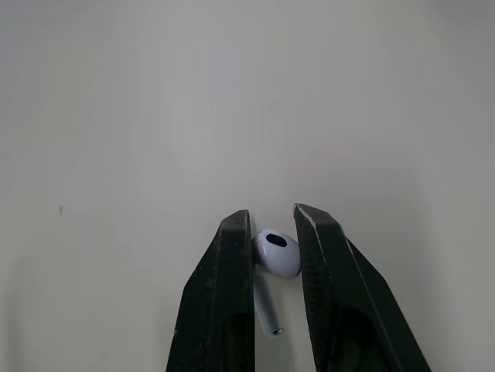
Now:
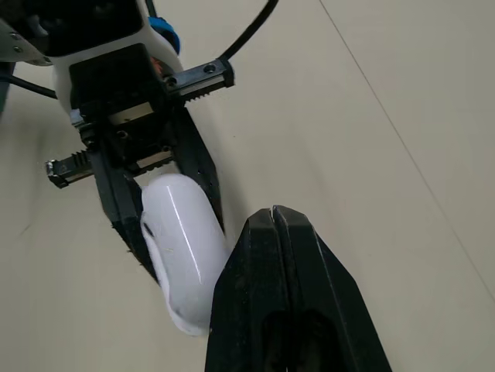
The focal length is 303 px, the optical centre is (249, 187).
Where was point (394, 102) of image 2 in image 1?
out of view
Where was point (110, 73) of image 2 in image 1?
moved
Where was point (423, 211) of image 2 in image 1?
out of view
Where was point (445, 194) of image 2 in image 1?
out of view
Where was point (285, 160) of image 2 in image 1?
out of view
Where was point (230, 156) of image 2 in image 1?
out of view
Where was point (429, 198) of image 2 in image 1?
out of view
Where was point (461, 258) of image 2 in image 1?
out of view
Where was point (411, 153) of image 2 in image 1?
out of view
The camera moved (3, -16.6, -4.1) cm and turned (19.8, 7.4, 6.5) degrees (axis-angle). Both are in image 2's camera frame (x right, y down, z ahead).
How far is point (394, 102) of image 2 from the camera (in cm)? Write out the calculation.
In image 1: out of view, so can't triangulate
Depth by eye ≈ 32.9 cm
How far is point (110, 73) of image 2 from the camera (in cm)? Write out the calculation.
In image 1: it moved, so can't triangulate
Depth by eye ≈ 12.9 cm
